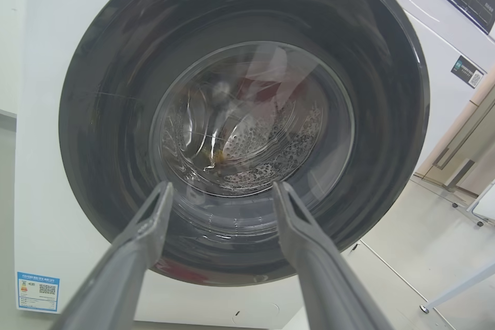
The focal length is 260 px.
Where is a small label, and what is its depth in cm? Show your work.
Location: (37, 286)
Opposite edges: (17, 290), (58, 294)
Size in pixels = sqrt((58 - 17)**2 + (294 - 290)**2) = 41 px
Physical size ~ 6.7 cm
Depth = focal length * physical size / size in pixels = 260 * 6.7 / 41 = 42.5 cm
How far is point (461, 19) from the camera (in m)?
0.31
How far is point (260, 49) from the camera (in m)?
0.30
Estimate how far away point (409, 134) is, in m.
0.34
